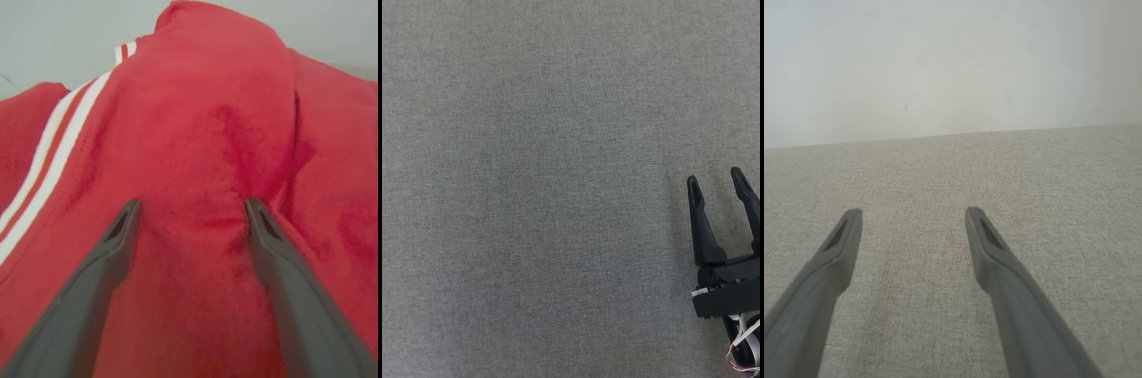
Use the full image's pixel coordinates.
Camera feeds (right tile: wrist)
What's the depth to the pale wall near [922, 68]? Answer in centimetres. 44.1 centimetres
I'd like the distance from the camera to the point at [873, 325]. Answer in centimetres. 11.9 centimetres
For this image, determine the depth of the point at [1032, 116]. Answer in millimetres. 476 millimetres
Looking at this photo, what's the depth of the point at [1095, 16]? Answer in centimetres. 40.0 centimetres
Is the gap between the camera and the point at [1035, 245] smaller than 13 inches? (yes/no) yes
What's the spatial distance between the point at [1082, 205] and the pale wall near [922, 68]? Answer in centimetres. 35.9 centimetres
